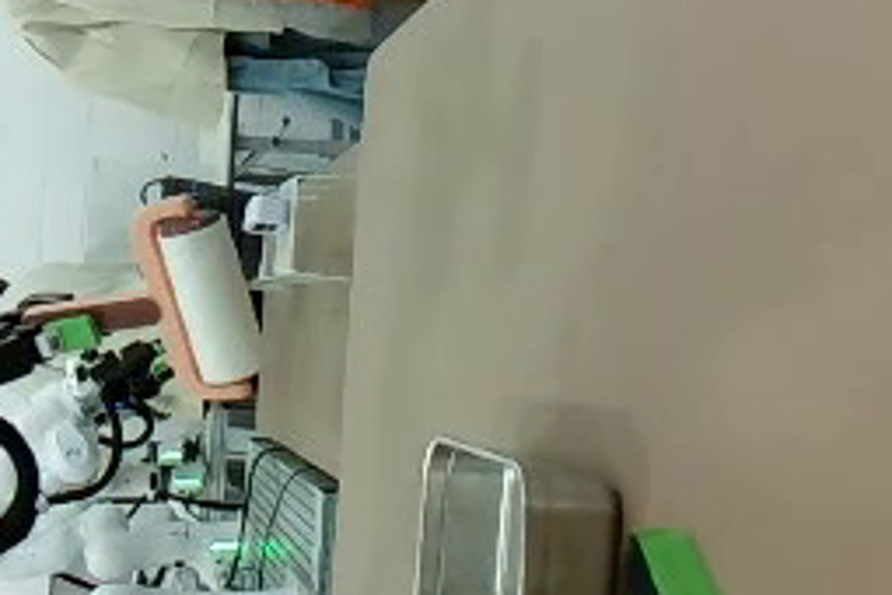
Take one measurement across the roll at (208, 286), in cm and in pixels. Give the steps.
Physical size ~ 10.3 cm
Edge pixels: (189, 222), (236, 380)
Size in the image = sqrt((236 - 189)**2 + (380 - 222)**2) = 165 px
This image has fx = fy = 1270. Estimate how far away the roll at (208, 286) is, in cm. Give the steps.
Distance from the camera = focal length * physical size / size in the image = 1270 * 10.3 / 165 = 79.3 cm
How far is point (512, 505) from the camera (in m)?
0.663
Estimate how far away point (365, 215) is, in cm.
125.7
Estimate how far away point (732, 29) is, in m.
0.545
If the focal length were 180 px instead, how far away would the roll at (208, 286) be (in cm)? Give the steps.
Distance from the camera = focal length * physical size / size in the image = 180 * 10.3 / 165 = 11.2 cm
